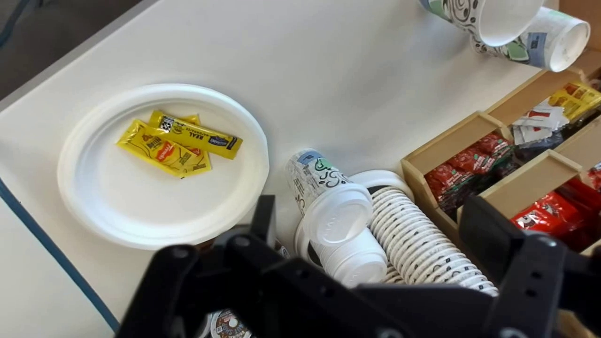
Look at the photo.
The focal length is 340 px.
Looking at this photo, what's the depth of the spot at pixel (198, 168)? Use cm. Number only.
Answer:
42.0
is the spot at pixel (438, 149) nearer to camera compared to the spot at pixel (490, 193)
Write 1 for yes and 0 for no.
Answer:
0
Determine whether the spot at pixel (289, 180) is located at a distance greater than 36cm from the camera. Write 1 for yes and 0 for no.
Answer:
1
